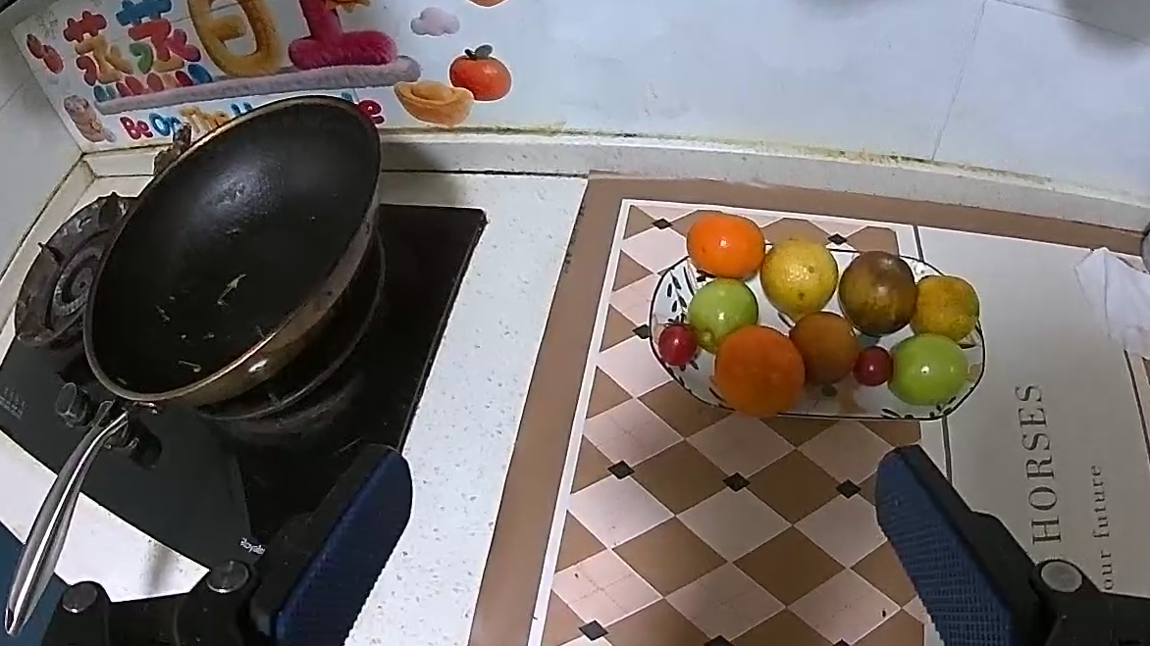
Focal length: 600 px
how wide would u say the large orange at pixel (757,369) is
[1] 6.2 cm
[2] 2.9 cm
1
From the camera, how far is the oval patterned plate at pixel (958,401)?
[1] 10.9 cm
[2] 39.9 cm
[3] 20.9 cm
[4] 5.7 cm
2
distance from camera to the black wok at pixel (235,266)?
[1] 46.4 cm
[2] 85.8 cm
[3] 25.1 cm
1
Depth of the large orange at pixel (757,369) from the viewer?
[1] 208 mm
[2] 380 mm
2
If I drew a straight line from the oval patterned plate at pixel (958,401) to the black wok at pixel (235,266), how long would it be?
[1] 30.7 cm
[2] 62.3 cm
2
